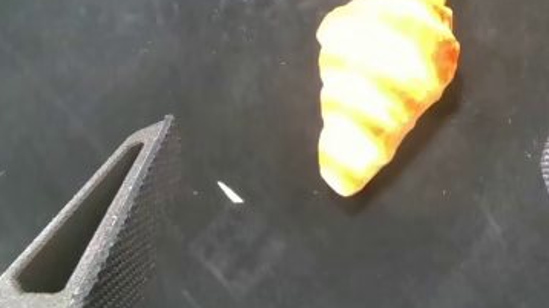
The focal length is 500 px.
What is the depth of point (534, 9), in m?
0.30
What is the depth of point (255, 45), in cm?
34.8
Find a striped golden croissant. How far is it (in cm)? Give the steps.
Pixel: (385, 69)
Endpoints: (321, 78), (455, 76)
Size in the image = sqrt((455 - 321)^2 + (78 - 76)^2) = 134 px
True size ≈ 7.7 cm
Distance from the camera = focal length * true size / size in the image = 500 * 7.7 / 134 = 28.7 cm
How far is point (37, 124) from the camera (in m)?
0.38
